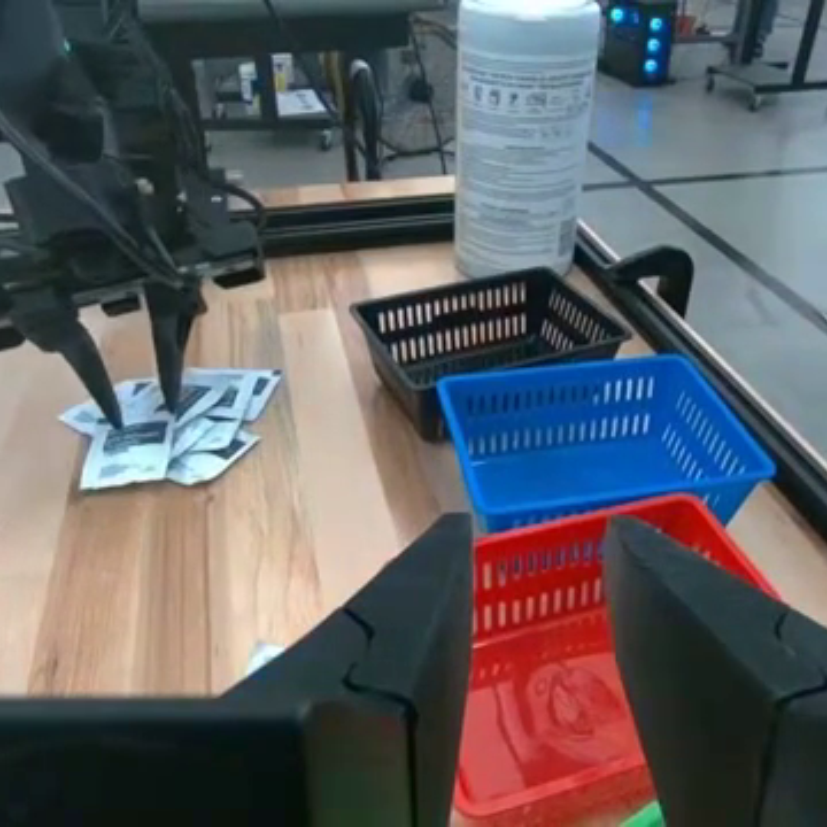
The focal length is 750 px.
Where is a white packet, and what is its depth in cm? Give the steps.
Position in the image: (129, 455)
Edges: (86, 457), (168, 450)
Apparent span = sqrt((168 - 86)^2 + (457 - 450)^2) = 82 px
Real span ≈ 4.8 cm
Depth = focal length * real span / apparent span = 750 * 4.8 / 82 = 43.9 cm
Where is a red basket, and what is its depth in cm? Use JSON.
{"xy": [552, 669], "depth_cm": 33.4}
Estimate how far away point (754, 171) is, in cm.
332.6
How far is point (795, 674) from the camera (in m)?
0.062
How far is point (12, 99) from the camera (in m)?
0.380
